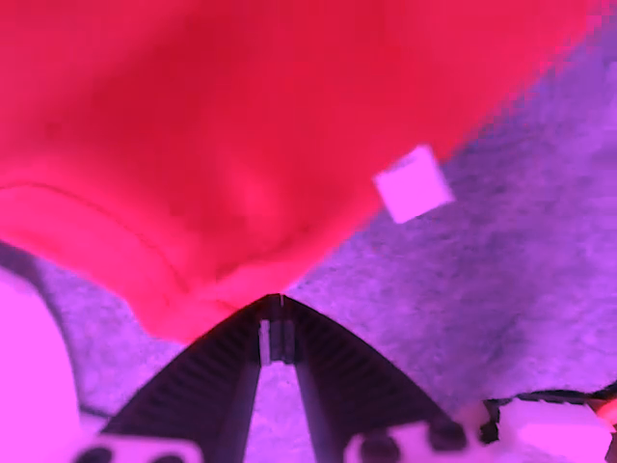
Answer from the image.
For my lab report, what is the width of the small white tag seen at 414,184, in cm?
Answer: 2.0 cm
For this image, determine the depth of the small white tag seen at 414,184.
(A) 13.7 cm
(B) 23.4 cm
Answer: (A)
